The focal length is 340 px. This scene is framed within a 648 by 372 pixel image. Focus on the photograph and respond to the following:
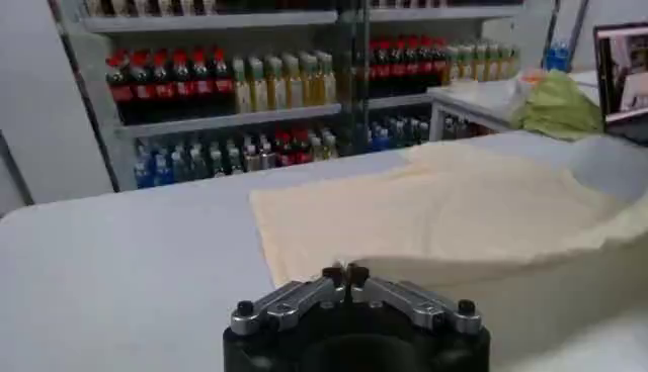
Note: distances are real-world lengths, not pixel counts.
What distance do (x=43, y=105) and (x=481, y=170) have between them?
2.01 meters

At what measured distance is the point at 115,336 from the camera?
1.070 feet

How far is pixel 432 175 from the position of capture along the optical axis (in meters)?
0.63

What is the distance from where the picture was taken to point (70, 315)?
351mm

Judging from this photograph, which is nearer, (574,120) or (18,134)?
(574,120)

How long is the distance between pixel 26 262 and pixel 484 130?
180.0cm

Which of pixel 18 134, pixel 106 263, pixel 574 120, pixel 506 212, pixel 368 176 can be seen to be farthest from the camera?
pixel 18 134

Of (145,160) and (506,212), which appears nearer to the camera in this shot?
(506,212)

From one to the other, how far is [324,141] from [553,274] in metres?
1.23

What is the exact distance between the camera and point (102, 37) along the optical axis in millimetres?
1326

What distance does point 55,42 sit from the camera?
156.1cm

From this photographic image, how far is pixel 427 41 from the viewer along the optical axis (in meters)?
1.56

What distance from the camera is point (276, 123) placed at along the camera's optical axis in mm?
1585

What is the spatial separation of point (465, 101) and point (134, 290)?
1.15 metres

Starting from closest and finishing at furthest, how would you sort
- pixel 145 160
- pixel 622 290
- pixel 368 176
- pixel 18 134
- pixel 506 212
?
1. pixel 622 290
2. pixel 506 212
3. pixel 368 176
4. pixel 145 160
5. pixel 18 134

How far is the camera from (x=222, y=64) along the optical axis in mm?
1277

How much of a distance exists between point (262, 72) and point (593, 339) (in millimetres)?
1321

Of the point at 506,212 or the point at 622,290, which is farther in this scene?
the point at 506,212

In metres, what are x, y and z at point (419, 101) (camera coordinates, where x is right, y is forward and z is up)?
(0.444, 1.572, 0.419)

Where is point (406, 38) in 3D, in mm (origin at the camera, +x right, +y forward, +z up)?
(382, 1568, 714)

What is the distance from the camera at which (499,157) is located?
700mm

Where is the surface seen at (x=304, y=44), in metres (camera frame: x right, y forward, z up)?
(-0.105, 1.645, 0.718)

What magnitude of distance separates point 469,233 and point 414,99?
1.23 metres
